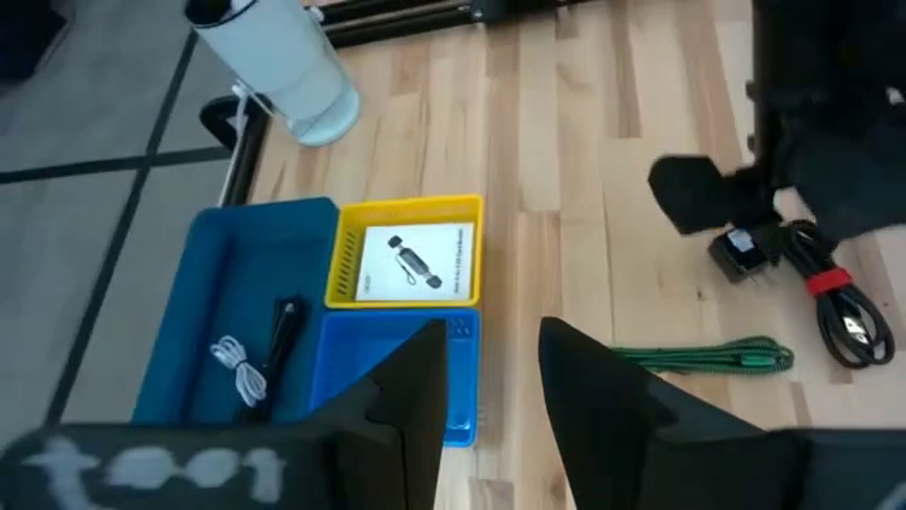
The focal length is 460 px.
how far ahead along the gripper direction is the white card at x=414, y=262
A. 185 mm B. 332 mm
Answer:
B. 332 mm
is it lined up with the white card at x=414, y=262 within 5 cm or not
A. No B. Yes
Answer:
A. No
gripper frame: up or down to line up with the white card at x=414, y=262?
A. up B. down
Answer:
B. down
